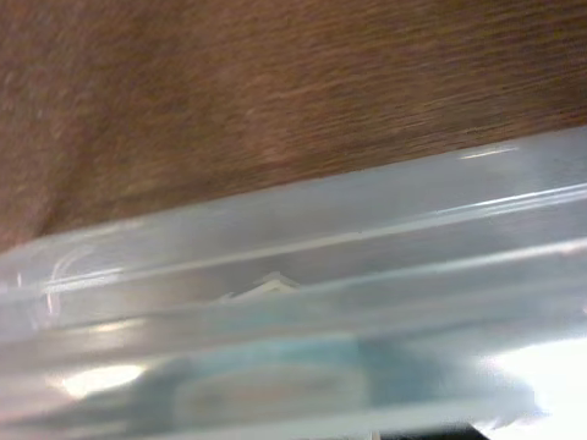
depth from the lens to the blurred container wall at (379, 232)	12.5 cm
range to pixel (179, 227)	12.7 cm
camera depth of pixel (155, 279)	13.2 cm
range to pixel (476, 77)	11.0 cm
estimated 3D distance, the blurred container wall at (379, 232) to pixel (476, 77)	5.1 cm
